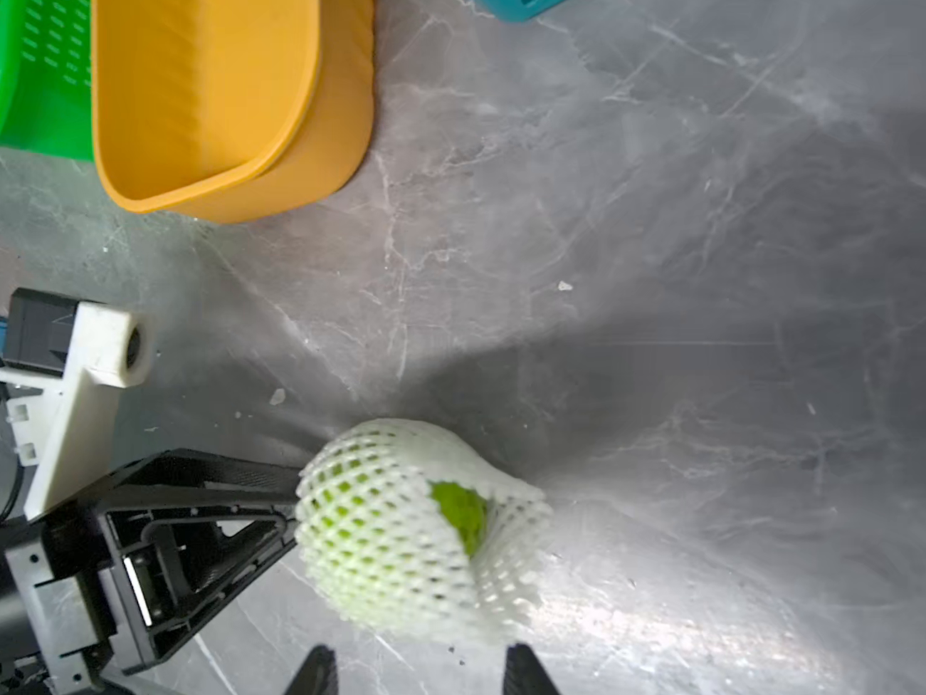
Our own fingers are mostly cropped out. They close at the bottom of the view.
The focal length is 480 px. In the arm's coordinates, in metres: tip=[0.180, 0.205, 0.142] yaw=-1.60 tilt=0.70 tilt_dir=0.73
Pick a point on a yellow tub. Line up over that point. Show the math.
Yellow tub: at (235, 69)
Where the gripper would land: (561, 527)
Gap right in the image ≈ -0.201 m
Gap up in the image ≈ 0.253 m
Image right, in the arm's axes = (cos(yaw), sin(yaw)) = (cos(-1.60), sin(-1.60)) = (-0.029, -1.000)
Image up, in the arm's axes = (-sin(yaw), cos(yaw)) = (1.000, -0.029)
Move = gap right × image right + gap up × image up = -0.201 × (-0.029, -1.000) + 0.253 × (1.000, -0.029) = (0.259, 0.194) m
Goal = tip + move = (0.180, 0.205) + (0.259, 0.194) = (0.439, 0.399) m
Length of the move = √(0.259² + 0.194²) = 0.324 m
Lined up already (within 0.02 m)? 0.324 ≥ 0.02, so no
